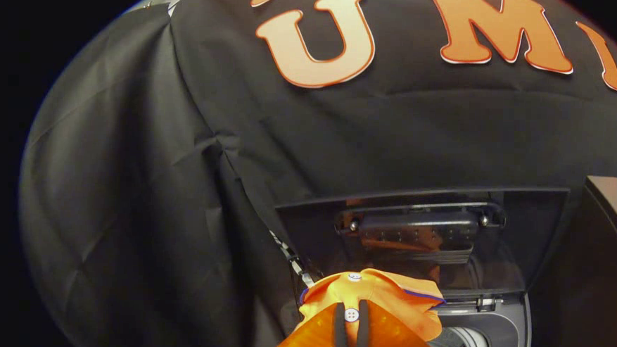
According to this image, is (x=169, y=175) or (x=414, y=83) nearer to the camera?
(x=414, y=83)

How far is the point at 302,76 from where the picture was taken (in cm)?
58.0

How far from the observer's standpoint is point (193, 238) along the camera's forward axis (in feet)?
2.061

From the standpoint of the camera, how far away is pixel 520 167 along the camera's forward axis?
40.4cm

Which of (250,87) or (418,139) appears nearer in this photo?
(418,139)

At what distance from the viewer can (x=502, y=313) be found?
18.0 centimetres

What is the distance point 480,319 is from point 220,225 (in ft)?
2.410

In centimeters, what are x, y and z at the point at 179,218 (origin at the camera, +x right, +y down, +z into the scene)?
(-41.1, 13.6, 60.7)

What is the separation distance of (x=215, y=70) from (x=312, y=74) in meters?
0.344

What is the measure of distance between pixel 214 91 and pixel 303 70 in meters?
0.305

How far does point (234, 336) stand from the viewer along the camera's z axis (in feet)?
1.955

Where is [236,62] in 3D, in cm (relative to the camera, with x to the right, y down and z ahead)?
(-25.1, -42.0, 62.2)

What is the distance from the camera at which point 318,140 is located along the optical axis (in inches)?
26.28

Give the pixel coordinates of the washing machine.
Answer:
(499, 344)

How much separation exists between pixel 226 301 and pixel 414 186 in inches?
30.09

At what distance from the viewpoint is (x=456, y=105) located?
43.6cm

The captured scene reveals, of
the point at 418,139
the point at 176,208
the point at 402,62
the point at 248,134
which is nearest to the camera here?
the point at 402,62

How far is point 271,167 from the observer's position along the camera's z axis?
2.480 ft

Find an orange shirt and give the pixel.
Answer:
(367, 291)
